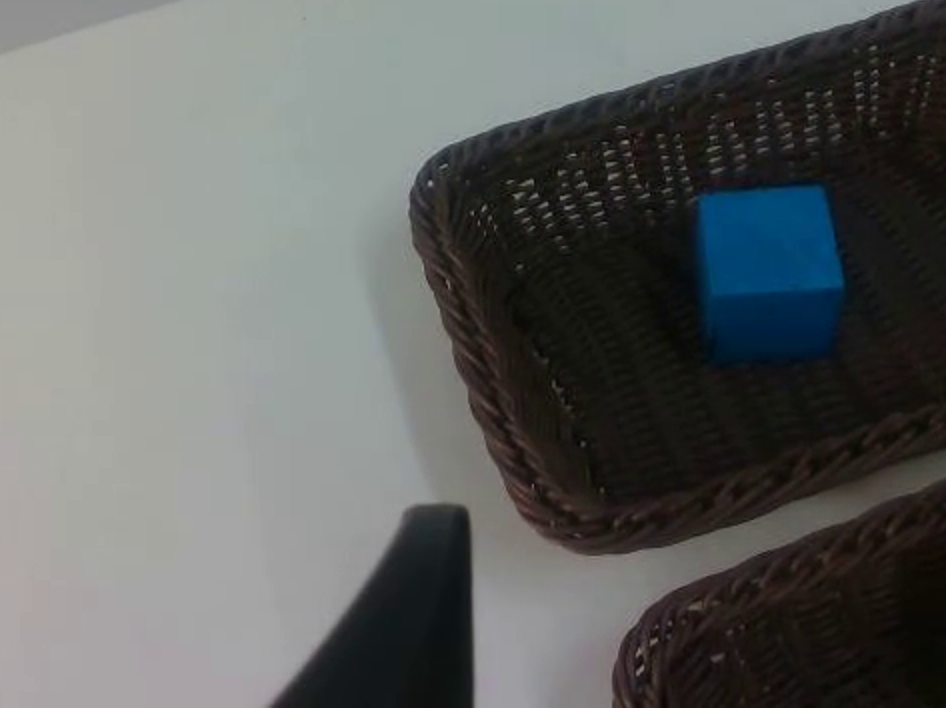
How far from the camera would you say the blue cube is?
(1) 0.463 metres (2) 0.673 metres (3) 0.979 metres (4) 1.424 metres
1
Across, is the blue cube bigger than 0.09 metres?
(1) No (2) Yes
1
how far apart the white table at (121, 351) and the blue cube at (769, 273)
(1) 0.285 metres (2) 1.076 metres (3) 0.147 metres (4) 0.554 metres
1
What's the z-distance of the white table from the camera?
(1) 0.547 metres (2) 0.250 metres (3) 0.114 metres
1
